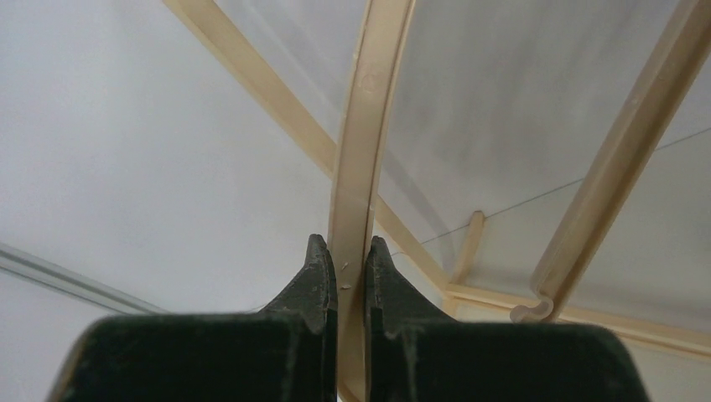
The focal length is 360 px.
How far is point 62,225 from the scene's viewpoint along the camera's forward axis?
21.69 inches

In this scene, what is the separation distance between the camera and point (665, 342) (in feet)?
1.183

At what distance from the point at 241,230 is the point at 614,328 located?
0.509 meters

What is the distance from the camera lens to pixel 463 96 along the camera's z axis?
413 millimetres

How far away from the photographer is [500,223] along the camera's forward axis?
0.550 m

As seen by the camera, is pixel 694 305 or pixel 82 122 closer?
pixel 694 305

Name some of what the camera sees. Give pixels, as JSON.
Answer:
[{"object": "beige wooden hanger", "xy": [369, 109]}]

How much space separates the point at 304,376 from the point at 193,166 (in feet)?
1.600

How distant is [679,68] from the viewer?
138 millimetres

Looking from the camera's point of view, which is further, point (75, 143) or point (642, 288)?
point (75, 143)

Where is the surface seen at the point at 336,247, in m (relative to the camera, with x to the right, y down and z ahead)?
(-0.007, 0.014, 0.112)

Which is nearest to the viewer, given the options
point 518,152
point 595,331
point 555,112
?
point 595,331

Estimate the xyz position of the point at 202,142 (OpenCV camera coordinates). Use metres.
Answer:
(-0.193, -0.073, 0.446)

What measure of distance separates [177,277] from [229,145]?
35.3 centimetres

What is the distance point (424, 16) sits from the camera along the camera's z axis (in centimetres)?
34.8

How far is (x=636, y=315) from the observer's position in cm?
38.7

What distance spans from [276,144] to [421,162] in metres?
0.191

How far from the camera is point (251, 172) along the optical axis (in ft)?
1.593
